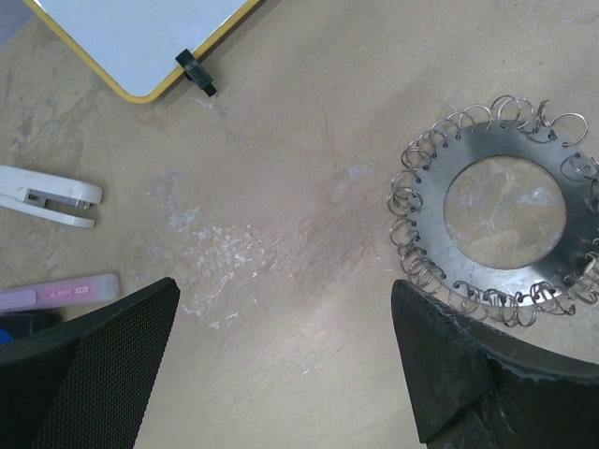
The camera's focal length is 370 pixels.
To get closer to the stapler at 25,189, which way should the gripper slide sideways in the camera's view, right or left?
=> left
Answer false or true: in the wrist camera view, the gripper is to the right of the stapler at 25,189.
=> true
